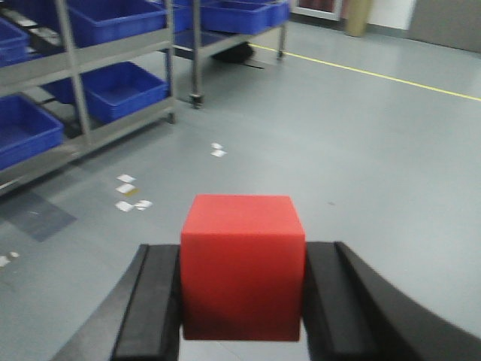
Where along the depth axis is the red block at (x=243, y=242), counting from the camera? 103 millimetres
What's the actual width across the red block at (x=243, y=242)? 35 millimetres
